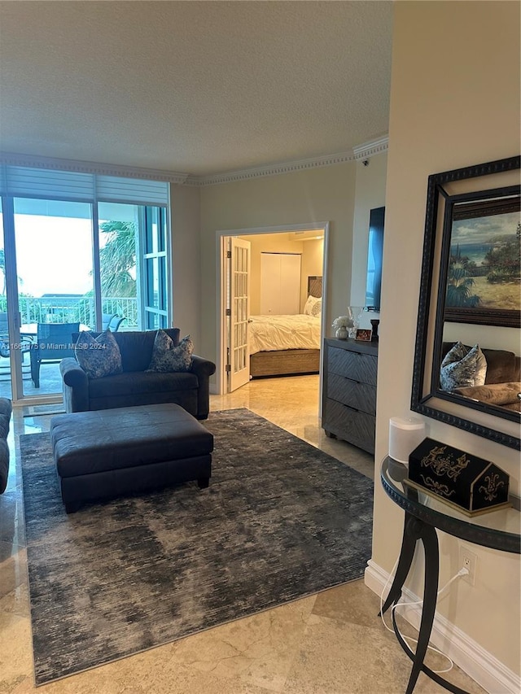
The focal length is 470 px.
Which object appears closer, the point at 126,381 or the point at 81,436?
the point at 81,436

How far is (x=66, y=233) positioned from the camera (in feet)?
17.9

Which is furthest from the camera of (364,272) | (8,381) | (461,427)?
(8,381)

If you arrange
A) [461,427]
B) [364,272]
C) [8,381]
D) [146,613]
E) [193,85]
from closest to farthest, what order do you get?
1. [461,427]
2. [146,613]
3. [193,85]
4. [364,272]
5. [8,381]

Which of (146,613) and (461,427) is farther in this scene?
(146,613)

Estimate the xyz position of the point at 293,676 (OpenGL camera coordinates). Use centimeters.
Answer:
(12, -123, -175)

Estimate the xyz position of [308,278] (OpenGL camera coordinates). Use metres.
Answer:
(0.98, 1.39, -9.51)

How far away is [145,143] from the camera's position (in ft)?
14.5

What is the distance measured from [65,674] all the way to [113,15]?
2.82 m

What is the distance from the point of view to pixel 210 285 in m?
6.02

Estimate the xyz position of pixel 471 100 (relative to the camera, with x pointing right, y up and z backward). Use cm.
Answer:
(73, 85, -162)

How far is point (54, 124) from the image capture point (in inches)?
153

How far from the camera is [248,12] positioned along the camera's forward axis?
2168mm

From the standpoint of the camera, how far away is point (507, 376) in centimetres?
155

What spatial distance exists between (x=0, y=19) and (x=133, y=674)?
115 inches

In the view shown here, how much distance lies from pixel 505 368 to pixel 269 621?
4.69 ft

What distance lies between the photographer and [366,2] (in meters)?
2.08

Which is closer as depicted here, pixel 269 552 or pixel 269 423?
pixel 269 552

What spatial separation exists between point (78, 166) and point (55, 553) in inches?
168

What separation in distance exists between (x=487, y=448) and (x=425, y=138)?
119cm

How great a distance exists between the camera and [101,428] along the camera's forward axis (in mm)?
3211

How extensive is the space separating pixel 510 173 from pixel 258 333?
5392 mm

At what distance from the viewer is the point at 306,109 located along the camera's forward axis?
11.2ft
